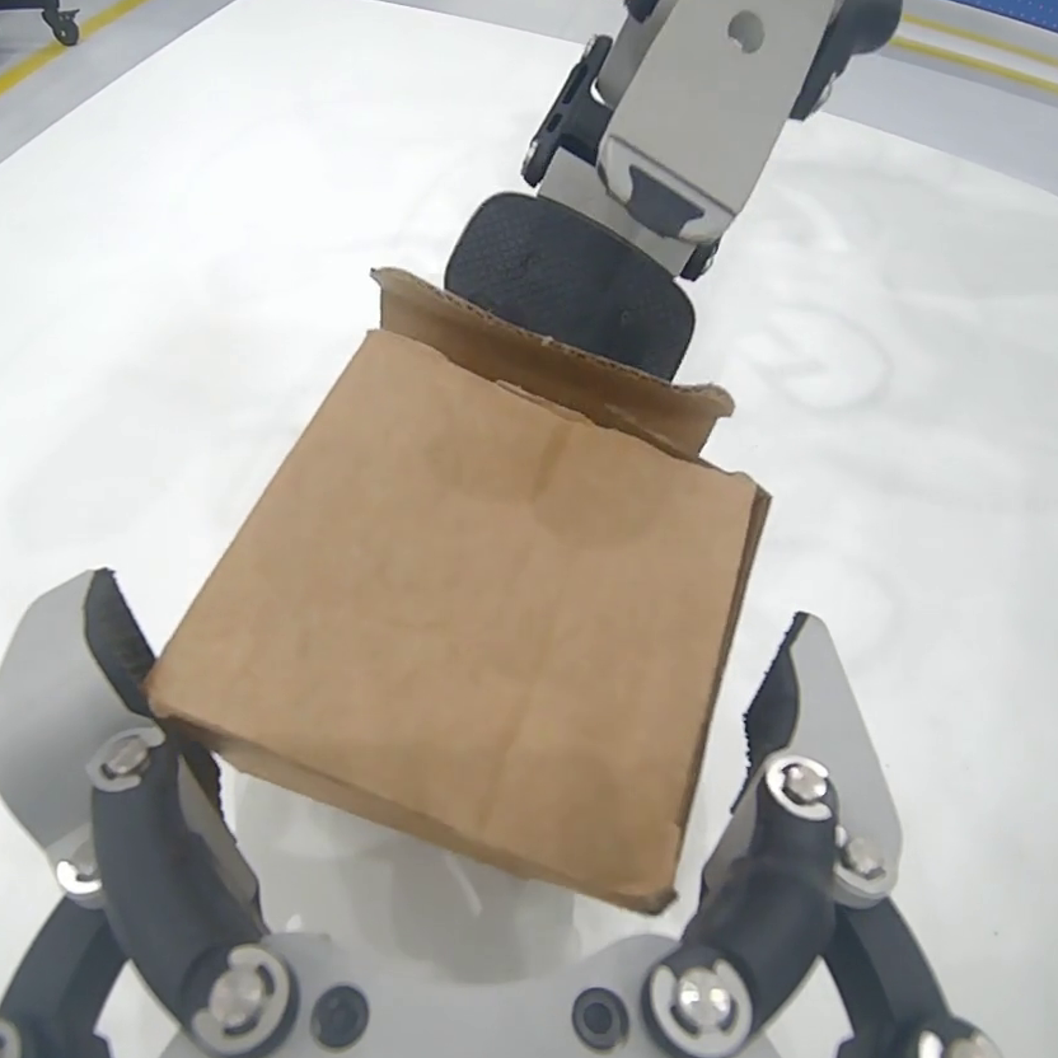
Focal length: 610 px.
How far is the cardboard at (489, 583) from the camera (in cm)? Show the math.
Actual span: about 8.5 cm
Edge pixels: (261, 499), (722, 669)
Span in the image = sqrt((722 - 261)^2 + (669 - 499)^2) = 491 px
Depth = focal length * actual span / span in the image = 610 * 8.5 / 491 = 10.6 cm
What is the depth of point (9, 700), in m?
0.082
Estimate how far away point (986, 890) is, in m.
0.164
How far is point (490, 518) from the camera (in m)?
0.108
